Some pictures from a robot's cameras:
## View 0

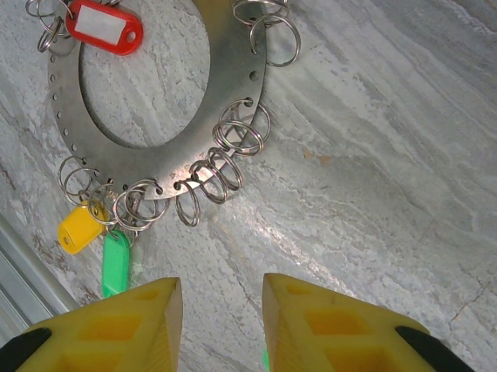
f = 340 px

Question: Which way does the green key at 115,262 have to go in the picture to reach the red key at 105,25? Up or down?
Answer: up

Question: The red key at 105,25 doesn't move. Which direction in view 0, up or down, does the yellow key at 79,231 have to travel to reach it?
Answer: up

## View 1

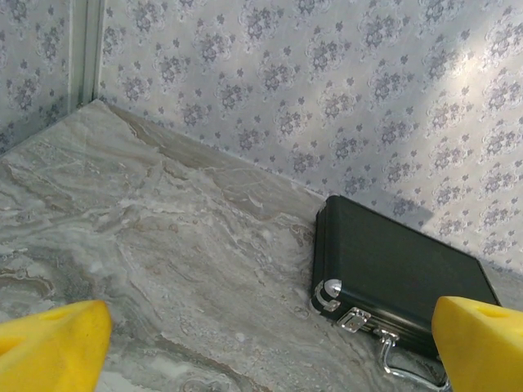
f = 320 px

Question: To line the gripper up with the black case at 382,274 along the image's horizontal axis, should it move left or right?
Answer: right

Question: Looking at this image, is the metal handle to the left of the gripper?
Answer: nope

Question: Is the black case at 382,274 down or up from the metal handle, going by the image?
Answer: up

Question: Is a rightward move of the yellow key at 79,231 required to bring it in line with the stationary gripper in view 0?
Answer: yep

